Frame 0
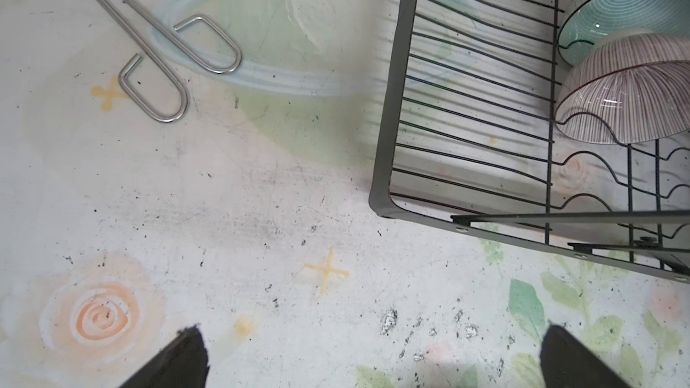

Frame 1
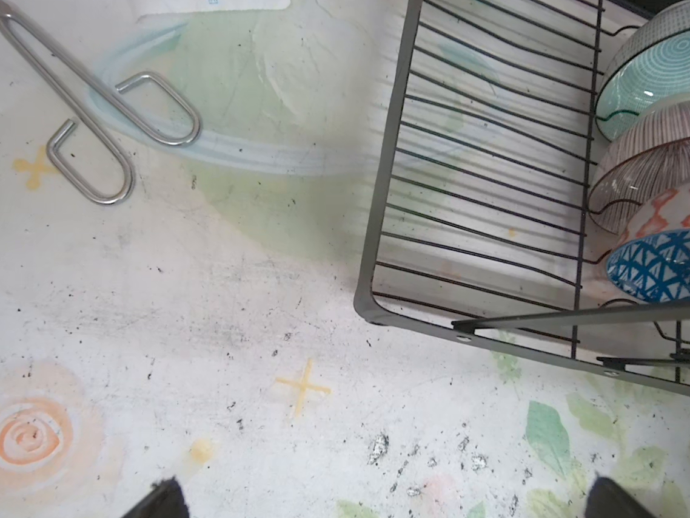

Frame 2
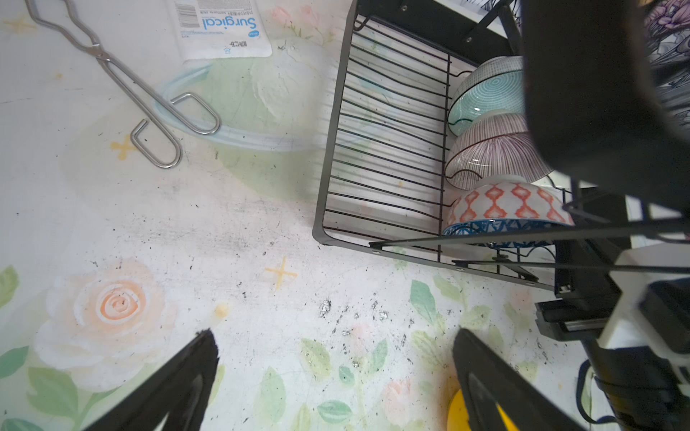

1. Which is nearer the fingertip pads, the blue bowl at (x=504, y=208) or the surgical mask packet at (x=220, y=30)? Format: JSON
{"estimate": "blue bowl"}
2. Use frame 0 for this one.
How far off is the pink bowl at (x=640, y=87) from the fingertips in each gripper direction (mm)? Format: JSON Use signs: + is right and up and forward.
{"right_mm": 236, "up_mm": 2, "forward_mm": 231}
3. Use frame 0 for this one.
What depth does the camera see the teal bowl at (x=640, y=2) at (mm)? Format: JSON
{"estimate_mm": 306}
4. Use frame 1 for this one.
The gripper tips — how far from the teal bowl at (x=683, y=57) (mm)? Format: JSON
{"estimate_mm": 340}
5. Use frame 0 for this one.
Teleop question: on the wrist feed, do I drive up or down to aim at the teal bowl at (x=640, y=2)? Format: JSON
{"estimate": "up"}
